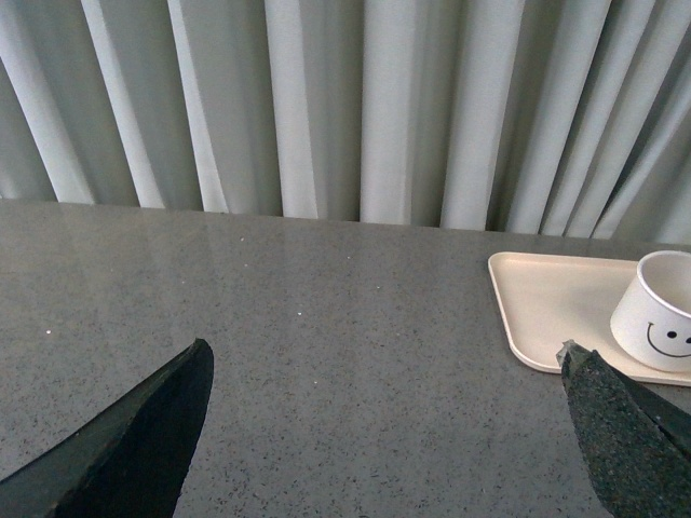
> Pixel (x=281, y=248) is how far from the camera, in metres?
0.640 metres
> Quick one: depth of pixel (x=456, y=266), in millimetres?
598 millimetres
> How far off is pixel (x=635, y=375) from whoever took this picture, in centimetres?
41.9 centimetres
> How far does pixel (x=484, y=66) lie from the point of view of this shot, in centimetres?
54.8 centimetres
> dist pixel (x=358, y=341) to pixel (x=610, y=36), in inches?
18.7 inches
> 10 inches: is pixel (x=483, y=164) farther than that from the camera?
Yes
